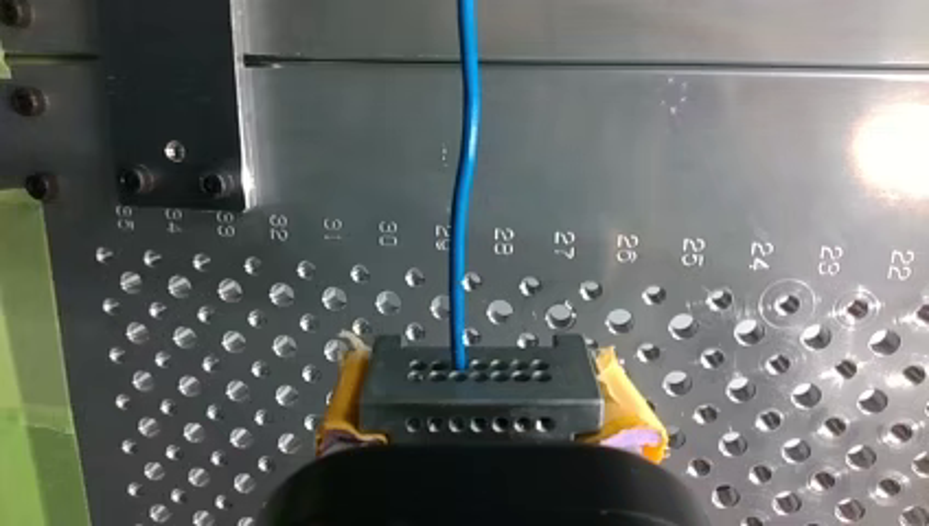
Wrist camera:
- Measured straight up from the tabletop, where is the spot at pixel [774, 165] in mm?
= 0
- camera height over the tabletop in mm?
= 213
